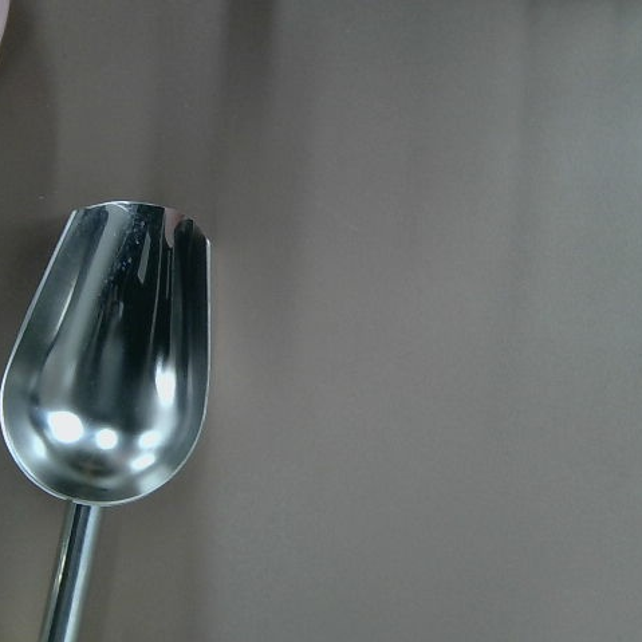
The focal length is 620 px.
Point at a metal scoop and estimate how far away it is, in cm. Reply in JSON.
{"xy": [106, 378], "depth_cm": 29.7}
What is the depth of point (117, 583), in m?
0.341
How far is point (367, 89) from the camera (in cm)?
31.0
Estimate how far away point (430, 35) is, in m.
0.306
